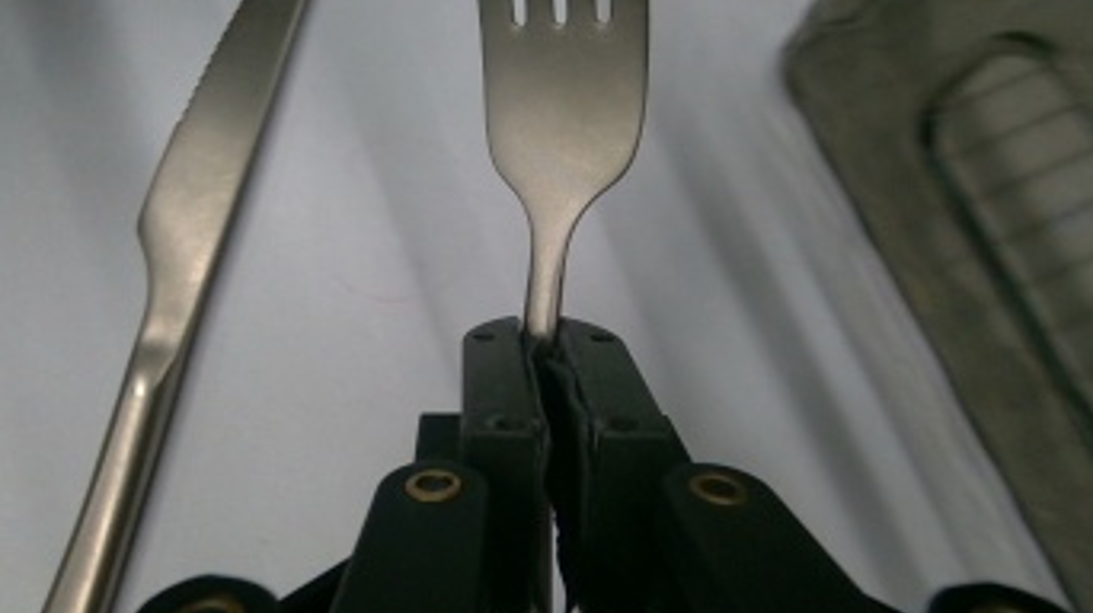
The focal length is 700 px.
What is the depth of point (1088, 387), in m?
0.141
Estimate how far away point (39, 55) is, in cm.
17.0
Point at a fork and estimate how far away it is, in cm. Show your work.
Location: (557, 84)
Edge pixels: (490, 140), (637, 140)
Apparent size = 637 - 490 = 147 px
Actual size ~ 2.0 cm
Distance from the camera = focal length * actual size / apparent size = 700 * 2.0 / 147 = 9.5 cm
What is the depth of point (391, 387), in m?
0.150
